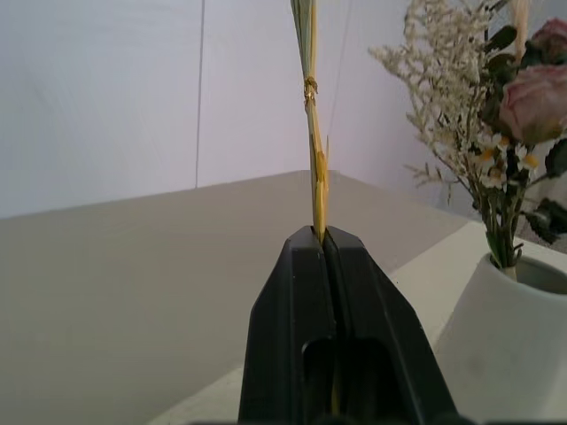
Q: Work out how far the spot at (252,152) is from the camera's viewpoint. (Unit: mm)
A: 729 millimetres.
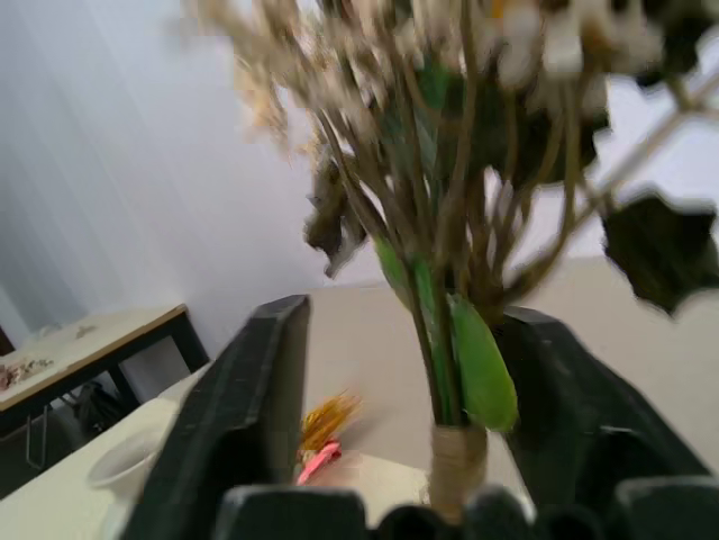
Q: Work out how far the spot at (467,475) is from the camera's viewpoint. (Unit: mm)
A: 88 millimetres.
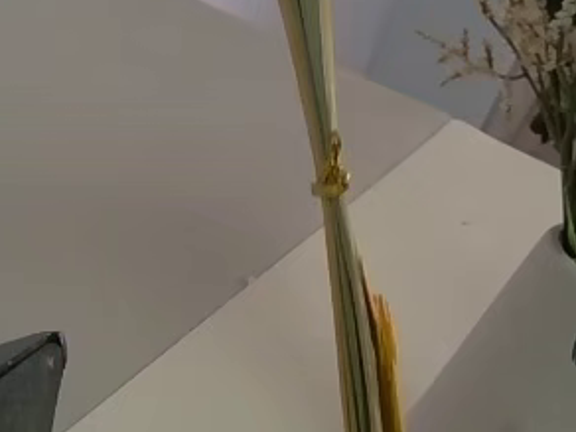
Q: Work out how far the spot at (377,117) is from the camera's viewpoint. (Unit: mm)
A: 717 millimetres.
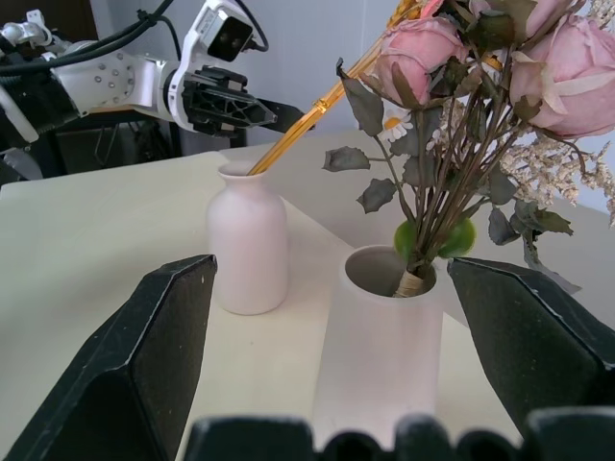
Q: Work out how far the spot at (486,123) is from the camera's viewpoint. (Unit: mm)
A: 167 millimetres.
